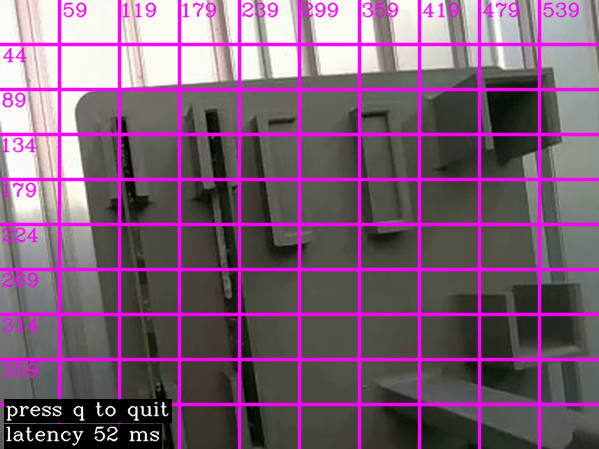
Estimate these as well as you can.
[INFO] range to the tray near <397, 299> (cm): 28
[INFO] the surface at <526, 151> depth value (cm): 29
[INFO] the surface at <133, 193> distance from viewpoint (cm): 24
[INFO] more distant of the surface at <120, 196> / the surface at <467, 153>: surface at <467, 153>
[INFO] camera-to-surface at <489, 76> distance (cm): 27
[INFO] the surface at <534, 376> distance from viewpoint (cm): 30
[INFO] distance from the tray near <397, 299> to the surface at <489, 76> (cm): 10
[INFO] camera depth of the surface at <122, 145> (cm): 24
